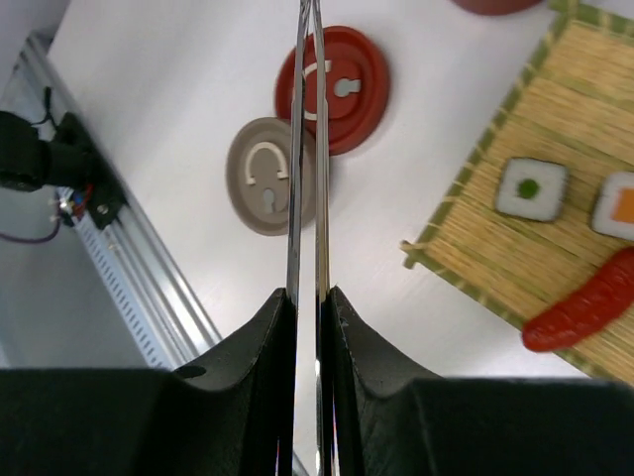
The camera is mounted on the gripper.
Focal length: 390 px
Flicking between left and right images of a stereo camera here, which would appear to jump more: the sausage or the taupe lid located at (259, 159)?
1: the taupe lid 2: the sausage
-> 2
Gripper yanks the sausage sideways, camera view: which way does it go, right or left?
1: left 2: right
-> 1
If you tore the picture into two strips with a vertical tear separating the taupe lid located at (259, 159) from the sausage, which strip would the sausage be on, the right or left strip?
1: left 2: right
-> 2
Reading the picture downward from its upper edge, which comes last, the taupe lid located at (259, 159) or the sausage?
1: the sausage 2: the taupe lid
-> 1
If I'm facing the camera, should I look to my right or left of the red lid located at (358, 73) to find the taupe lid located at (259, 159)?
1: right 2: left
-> 1
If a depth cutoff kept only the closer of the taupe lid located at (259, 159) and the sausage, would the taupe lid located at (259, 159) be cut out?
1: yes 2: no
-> 1
